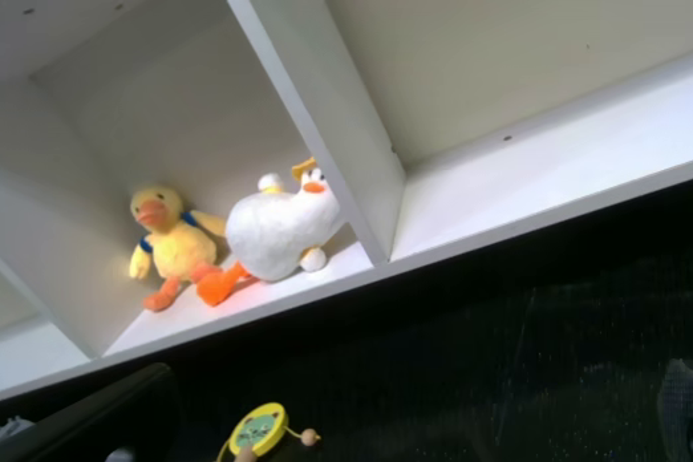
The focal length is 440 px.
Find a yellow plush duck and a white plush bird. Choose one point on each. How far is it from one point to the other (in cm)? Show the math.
Yellow plush duck: at (177, 244), depth ≈ 46.3 cm
White plush bird: at (283, 223), depth ≈ 34.9 cm
Difference in the image plane ≈ 14.2 cm
Depth difference = 46.3 - 34.9 = 11.4 cm
Total distance = √(difference in the image plane² + depth difference²) = √(14.2² + 11.4²) = 18.2 cm
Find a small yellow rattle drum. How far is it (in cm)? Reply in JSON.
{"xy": [262, 426], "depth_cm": 35.1}
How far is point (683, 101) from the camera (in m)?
0.33
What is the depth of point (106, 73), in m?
0.44
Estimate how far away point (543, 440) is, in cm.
25.1
